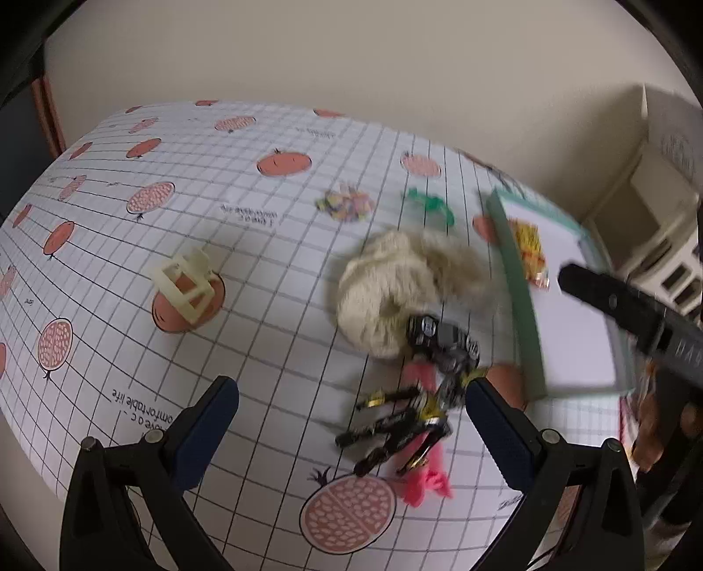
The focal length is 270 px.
### From where this photo was taken, how far away is the surface at (141,395), in centimetres? No need to be exact.
Approximately 16 cm.

### what depth is the surface at (532,197) at
Report lengths in centimetres. No need to be exact.
Approximately 40 cm.

### hey which is further back, the surface at (284,206) or the surface at (413,165)
The surface at (413,165).

